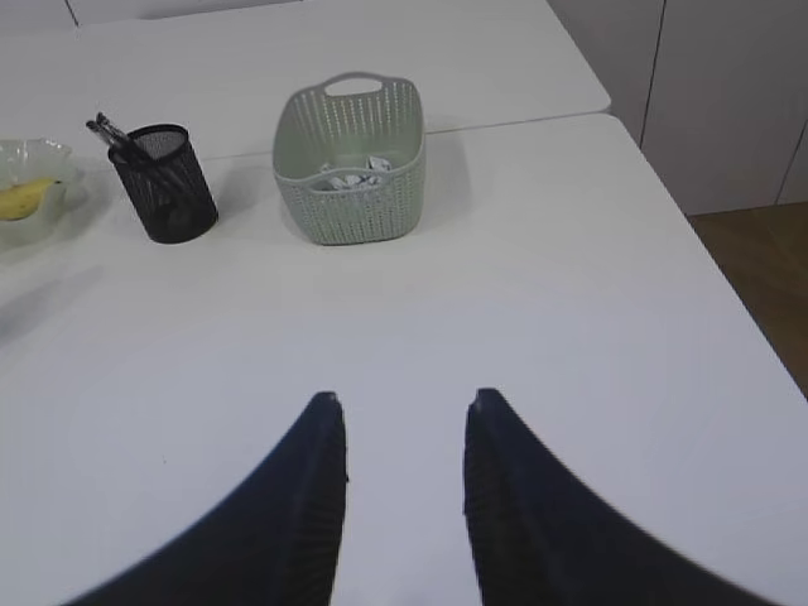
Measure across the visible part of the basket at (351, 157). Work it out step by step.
Actual span ≈ 15.7 cm
Edge pixels: (271, 162), (424, 155)
Span in pixels = sqrt((424 - 271)^2 + (162 - 155)^2) = 153 px
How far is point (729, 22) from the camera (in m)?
1.271
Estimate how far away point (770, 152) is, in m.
1.488
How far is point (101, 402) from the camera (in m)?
0.527
